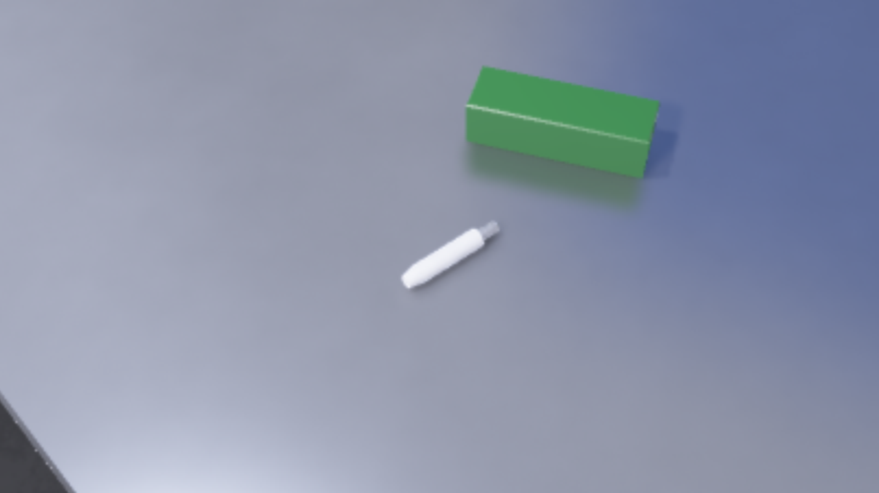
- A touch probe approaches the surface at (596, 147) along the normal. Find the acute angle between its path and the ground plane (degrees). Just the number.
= 0
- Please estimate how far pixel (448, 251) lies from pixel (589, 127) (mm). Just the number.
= 89
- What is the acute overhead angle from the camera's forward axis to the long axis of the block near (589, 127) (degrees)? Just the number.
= 71
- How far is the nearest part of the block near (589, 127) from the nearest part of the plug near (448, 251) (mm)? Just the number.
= 49
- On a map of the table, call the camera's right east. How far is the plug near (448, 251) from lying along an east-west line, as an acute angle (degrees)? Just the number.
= 37
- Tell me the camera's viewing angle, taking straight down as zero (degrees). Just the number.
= 38
